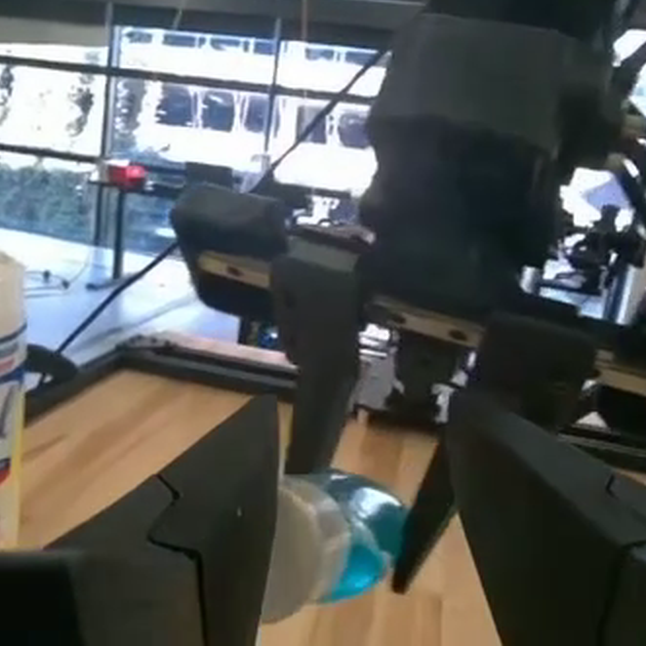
Q1. Move the end effector until it points at the cap located at [293, 541] — how far in each direction, sideways and vertical (mm)?
A1. Correction is 13mm to the left and 17mm down.

